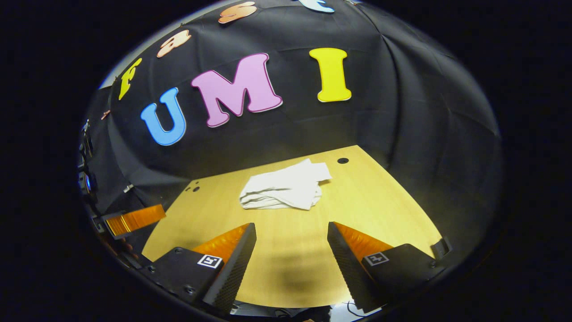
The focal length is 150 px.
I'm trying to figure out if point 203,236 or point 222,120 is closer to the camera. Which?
Point 203,236 is nearer the lens.

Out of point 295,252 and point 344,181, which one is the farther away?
The farther one is point 344,181.

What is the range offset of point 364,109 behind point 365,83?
About 9.9 centimetres further away.

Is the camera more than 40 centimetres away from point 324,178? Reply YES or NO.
YES.

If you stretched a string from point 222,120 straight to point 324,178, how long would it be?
roughly 54.1 centimetres

